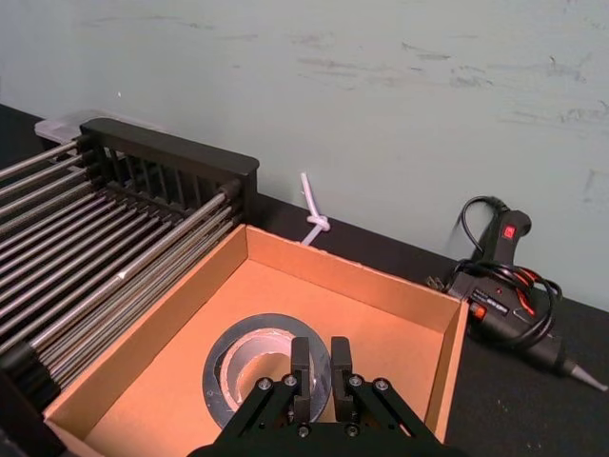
What is the depth value of the surface at (174, 350) (inches)? Spell it out.
Answer:
eleven inches
Tell me the distance from the viewpoint to the surface at (461, 217). [inches] Spell it out.
Answer:
fourteen inches
Is the surface at (574, 128) out past 5.9 inches from the camera?
Answer:
yes
Which sits further from the lens, the surface at (302, 49) or the surface at (549, 115)?
Answer:
the surface at (302, 49)
What is the Euclidean distance between the surface at (461, 217) and the surface at (526, 346) (inches)? Spell it out.
Answer:
five inches
I want to know how far the surface at (493, 37) is from the camera. [inches] Spell it out.
Answer:
eleven inches
Can you tell if the surface at (526, 346) is more than 13 inches away from the camera?
Answer:
no
